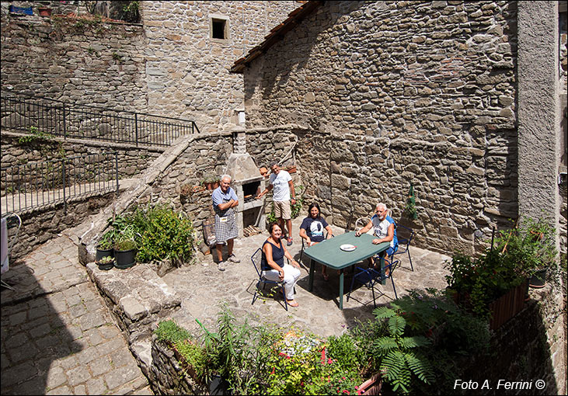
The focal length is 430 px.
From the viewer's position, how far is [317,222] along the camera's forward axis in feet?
25.7

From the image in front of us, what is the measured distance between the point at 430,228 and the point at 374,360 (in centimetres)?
441

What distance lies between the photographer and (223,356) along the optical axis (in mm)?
4684

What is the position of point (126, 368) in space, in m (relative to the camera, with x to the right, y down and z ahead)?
(-1.97, 2.13, 5.30)

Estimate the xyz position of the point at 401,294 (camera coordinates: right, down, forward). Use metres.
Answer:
(1.93, 1.59, 7.01)

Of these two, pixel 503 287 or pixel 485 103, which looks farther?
pixel 485 103

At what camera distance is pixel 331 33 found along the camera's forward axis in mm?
9922

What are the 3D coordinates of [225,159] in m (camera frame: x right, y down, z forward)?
(-1.30, -0.86, 9.52)

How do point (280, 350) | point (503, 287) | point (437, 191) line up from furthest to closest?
1. point (437, 191)
2. point (503, 287)
3. point (280, 350)

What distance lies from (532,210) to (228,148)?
19.9ft

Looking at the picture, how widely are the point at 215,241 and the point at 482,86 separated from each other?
560 centimetres

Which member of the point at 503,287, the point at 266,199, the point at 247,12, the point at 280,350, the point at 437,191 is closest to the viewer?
the point at 280,350

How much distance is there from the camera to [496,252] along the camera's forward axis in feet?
20.5

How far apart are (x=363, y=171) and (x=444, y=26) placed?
3.35 metres

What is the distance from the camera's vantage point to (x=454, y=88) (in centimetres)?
791

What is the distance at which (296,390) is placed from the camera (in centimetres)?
436

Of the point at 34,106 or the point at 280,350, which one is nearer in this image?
the point at 280,350

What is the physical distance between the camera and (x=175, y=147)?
8.80 meters

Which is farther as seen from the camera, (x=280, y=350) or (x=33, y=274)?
(x=33, y=274)

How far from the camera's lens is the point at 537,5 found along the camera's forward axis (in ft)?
22.0

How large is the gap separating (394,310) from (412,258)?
3.33m

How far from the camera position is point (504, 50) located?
23.6ft

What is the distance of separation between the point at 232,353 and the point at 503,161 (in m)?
5.76
